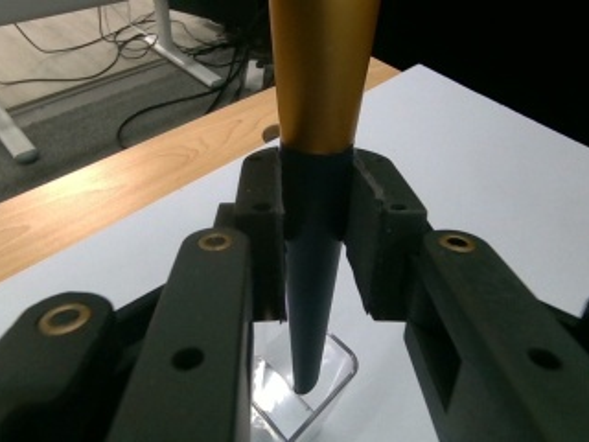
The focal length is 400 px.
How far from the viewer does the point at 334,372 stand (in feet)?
0.591

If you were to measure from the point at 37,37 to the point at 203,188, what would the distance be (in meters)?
2.021

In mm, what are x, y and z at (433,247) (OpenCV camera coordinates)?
(27, 5, 78)

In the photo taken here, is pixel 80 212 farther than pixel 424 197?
No

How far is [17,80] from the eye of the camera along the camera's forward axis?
62.22 inches

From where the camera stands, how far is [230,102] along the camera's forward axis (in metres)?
1.640

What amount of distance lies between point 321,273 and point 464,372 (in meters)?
0.063

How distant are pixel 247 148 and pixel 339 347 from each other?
29.9 cm

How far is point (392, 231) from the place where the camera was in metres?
0.085

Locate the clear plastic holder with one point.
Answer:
(330, 382)

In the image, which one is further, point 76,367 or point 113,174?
point 113,174

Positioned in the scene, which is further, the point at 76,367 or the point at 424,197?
the point at 424,197

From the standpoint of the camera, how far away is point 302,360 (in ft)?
0.497

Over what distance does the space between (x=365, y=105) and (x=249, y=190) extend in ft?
1.347

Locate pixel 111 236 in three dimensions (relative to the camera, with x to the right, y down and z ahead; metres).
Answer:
(-0.141, 0.012, 0.306)

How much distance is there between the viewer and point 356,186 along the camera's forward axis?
0.342 feet

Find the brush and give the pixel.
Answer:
(311, 277)

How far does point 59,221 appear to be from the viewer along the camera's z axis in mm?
335

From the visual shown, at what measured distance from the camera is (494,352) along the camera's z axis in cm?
5.4
